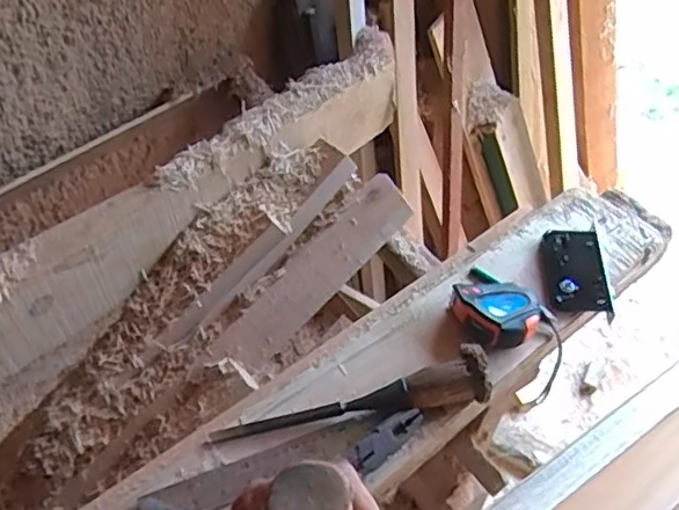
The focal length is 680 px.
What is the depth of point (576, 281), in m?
0.785
